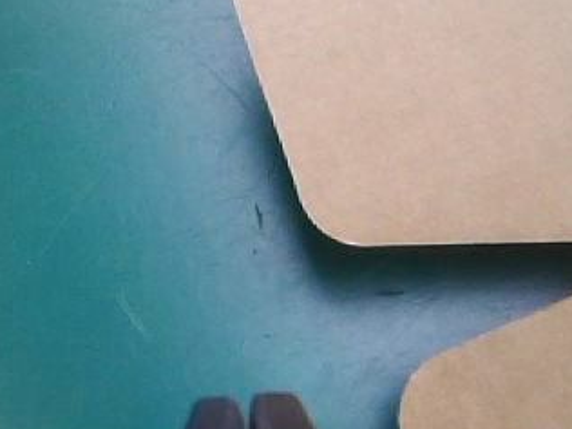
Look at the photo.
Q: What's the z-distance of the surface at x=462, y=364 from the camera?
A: It's 25.6cm away.
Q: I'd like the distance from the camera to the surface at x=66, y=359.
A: 29.5cm or so.
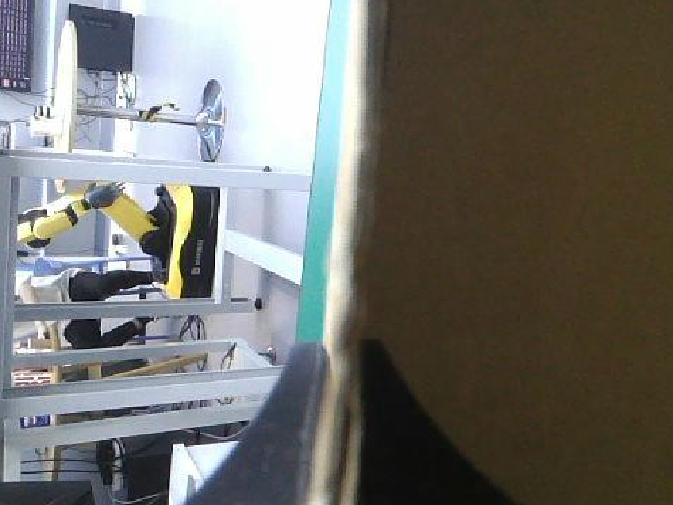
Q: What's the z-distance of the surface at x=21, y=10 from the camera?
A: It's 512.5cm away.
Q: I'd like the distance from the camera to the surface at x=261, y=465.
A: 8.1cm or so.
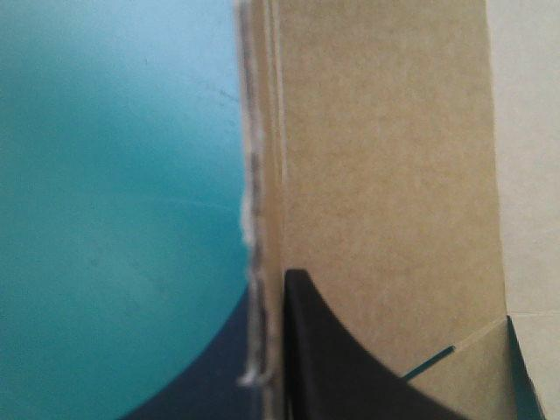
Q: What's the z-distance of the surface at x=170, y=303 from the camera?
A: It's 34.4cm away.
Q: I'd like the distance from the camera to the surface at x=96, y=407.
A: 35.8cm or so.
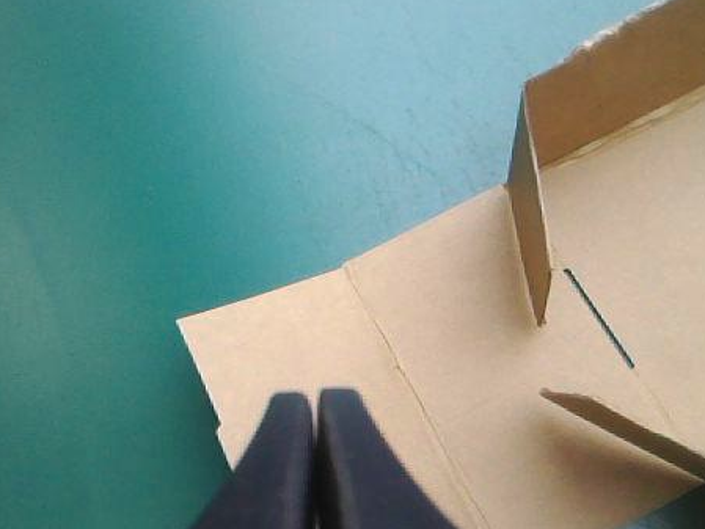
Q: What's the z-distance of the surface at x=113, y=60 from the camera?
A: It's 50.3cm away.
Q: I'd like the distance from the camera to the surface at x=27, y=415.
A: 42.6cm or so.
